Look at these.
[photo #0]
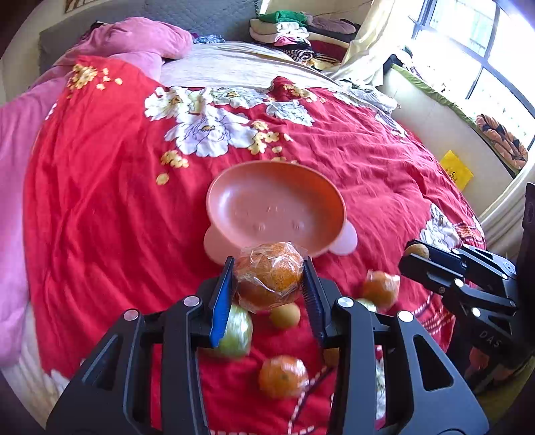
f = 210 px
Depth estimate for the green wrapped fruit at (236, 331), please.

From the viewpoint of this photo, the green wrapped fruit at (236, 331) is 13.9 centimetres away.

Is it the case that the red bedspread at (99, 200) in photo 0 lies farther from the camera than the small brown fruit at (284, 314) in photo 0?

yes

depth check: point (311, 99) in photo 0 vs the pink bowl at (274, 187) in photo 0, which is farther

Comparing how far point (311, 99) in photo 0 and the pink bowl at (274, 187) in photo 0 are from the camera, the farther is point (311, 99) in photo 0.

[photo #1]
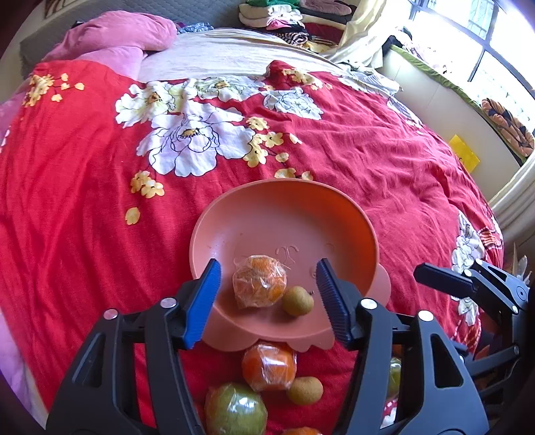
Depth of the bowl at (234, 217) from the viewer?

Looking through the camera, the bowl at (234, 217) is about 17.0 centimetres away.

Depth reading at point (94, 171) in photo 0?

Relative to the camera, point (94, 171) in photo 0 sits at a depth of 20.7 centimetres.

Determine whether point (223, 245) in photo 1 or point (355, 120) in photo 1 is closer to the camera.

Measured from the camera, the closer of point (223, 245) in photo 1 and point (355, 120) in photo 1 is point (223, 245) in photo 1.

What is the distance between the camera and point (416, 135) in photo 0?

The camera is separated from point (416, 135) in photo 0 by 132.2 centimetres.

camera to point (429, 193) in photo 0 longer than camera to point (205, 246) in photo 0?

yes

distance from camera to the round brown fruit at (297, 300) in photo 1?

From the lens, the round brown fruit at (297, 300) in photo 1 is about 14.3 centimetres away.

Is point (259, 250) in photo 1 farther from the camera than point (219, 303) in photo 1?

yes

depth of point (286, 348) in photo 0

As far as I can tell, point (286, 348) in photo 0 is 15.7 centimetres from the camera.

